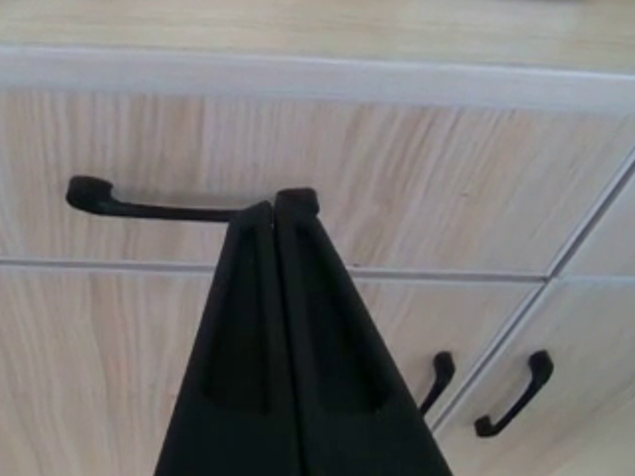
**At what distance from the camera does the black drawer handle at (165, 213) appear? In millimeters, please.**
317 millimeters

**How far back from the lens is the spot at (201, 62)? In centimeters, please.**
27.0 centimeters

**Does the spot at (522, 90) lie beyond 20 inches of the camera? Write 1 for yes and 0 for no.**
0

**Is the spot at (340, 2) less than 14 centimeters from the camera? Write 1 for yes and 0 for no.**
0

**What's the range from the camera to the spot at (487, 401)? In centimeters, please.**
55.5 centimeters

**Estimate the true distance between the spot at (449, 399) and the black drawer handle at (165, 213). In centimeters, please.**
32.4 centimeters

